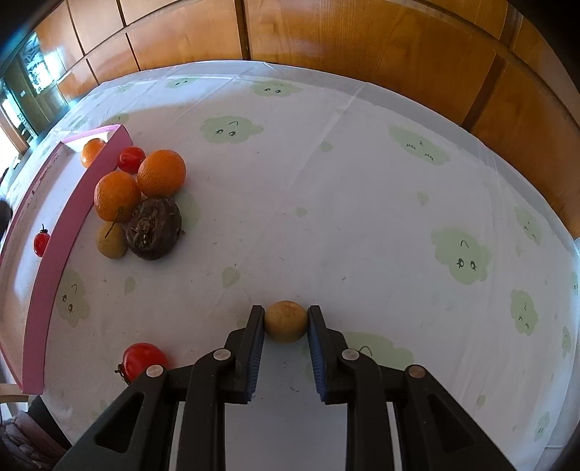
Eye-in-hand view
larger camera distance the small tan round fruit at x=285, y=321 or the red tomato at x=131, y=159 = The red tomato.
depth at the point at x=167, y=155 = 0.13 metres.
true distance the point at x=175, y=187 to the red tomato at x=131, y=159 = 0.07 metres.
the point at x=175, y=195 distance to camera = 0.16 metres.
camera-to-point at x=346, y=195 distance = 0.15 metres.
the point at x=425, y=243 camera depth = 0.14 metres.
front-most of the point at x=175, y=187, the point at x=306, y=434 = The point at x=306, y=434.
